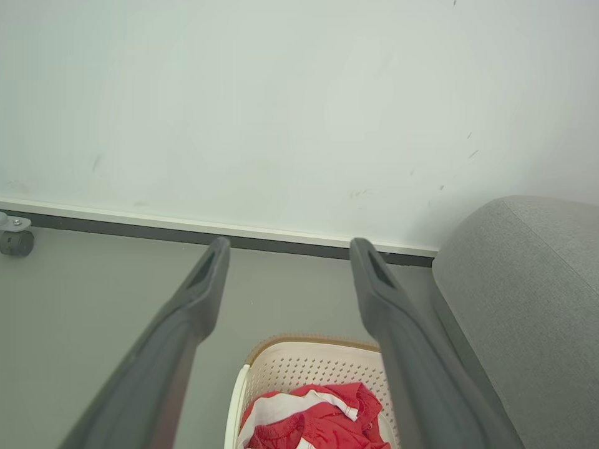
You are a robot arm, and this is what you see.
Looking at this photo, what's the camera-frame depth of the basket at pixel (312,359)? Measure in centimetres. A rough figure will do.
roughly 47 centimetres
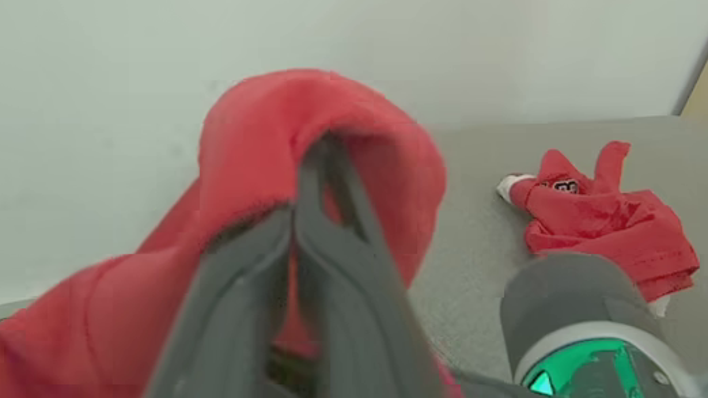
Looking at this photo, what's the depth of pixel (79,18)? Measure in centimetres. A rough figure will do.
roughly 65 centimetres
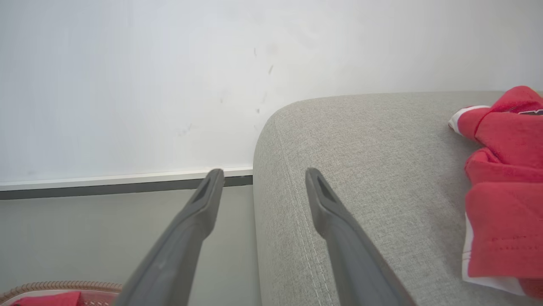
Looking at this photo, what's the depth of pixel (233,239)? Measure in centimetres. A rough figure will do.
roughly 52 centimetres
